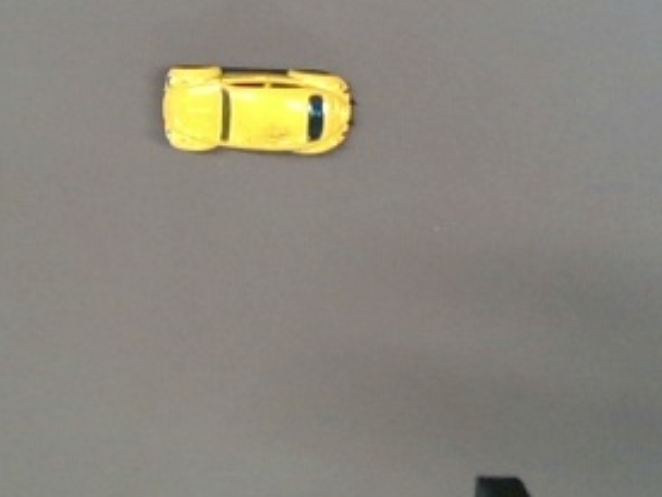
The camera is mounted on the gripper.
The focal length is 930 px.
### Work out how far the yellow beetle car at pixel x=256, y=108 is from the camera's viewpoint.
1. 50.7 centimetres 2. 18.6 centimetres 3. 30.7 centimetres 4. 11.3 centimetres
1.

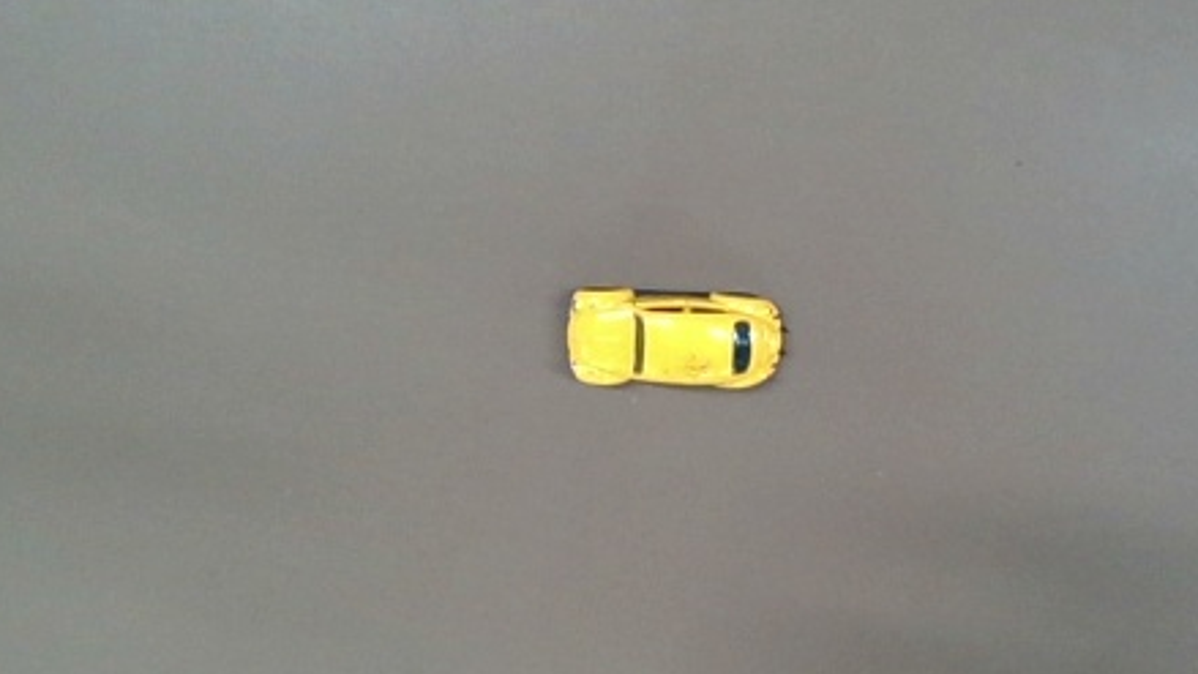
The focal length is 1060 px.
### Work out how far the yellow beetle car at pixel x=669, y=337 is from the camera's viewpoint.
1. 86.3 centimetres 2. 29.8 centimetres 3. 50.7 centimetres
3.

